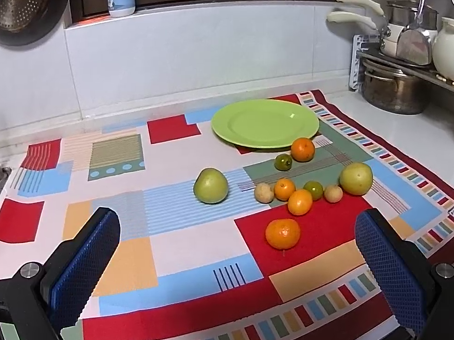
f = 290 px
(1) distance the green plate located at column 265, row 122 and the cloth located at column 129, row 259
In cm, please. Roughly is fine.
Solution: 41
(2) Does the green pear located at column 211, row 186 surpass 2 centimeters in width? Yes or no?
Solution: Yes
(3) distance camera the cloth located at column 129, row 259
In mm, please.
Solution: 304
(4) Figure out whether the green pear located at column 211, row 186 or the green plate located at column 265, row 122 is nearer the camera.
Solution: green pear
